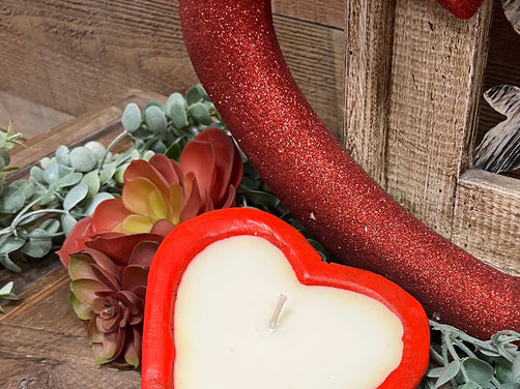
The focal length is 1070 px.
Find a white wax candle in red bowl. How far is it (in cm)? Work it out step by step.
Location: (266, 345)
Edge pixels: (142, 363), (426, 322)
Span in pixels = √((426 - 142)² + (363 - 322)²) = 287 px
Physical span ≈ 13.5 cm
Distance from the camera = focal length × physical span / span in pixels = 1070 × 13.5 / 287 = 50.3 cm
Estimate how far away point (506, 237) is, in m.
0.56
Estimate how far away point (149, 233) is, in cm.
54.9
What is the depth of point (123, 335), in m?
0.55
